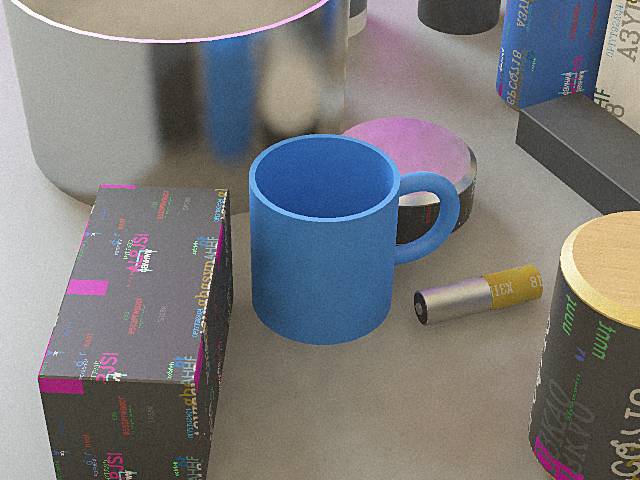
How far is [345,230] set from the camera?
535 millimetres

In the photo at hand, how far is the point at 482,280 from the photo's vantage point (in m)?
0.59

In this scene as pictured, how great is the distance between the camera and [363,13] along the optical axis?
2.718 feet

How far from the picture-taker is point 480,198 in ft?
2.22

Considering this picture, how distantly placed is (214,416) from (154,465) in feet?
0.17

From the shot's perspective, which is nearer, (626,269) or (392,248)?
(626,269)

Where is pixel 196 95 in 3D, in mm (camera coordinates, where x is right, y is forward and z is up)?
(-64, 604, 75)

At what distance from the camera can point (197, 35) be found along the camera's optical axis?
0.80 metres

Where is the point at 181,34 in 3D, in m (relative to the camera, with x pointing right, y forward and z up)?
(-0.095, 0.795, 0.141)

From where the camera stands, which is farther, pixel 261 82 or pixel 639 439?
pixel 261 82

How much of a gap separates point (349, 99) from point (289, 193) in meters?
0.18

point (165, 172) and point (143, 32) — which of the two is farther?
point (143, 32)

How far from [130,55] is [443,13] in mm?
307

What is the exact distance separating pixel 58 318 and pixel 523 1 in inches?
14.40

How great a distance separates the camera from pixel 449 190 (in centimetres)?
58.3

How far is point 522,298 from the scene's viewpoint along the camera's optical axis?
0.60 meters

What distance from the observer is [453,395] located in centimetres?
55.3
